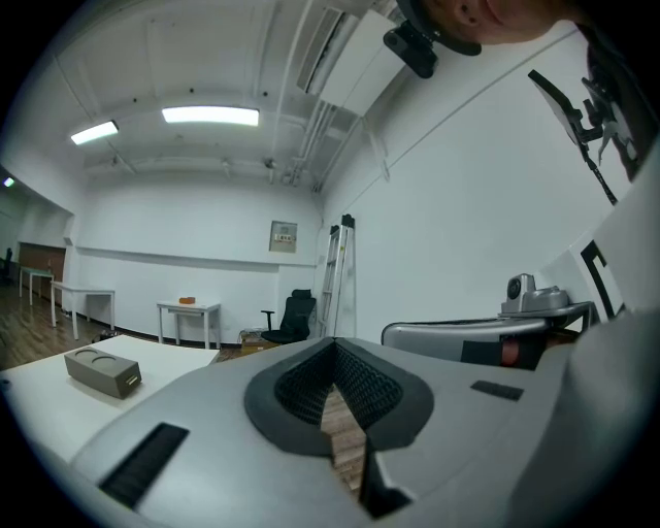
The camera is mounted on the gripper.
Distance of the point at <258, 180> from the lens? It's roughly 2.54 m from the lens.
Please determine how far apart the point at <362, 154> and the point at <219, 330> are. Somewhere around 3.27 m.
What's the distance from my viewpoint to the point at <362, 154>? Close to 1.66 m.
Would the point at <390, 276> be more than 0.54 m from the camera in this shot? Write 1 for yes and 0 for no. 1
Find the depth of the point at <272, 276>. Around 2.53 m.
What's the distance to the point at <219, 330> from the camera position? 2.06 m, roughly.
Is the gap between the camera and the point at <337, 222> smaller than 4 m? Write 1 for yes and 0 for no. 1
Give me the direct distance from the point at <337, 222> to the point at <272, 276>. About 1.40 m apart.
